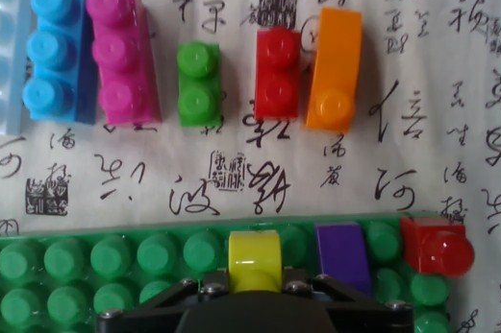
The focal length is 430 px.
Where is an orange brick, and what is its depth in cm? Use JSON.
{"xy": [339, 38], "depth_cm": 31.1}
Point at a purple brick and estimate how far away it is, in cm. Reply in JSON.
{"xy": [343, 264], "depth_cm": 28.6}
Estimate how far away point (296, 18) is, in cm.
34.2
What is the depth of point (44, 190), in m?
0.330
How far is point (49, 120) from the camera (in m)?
0.299
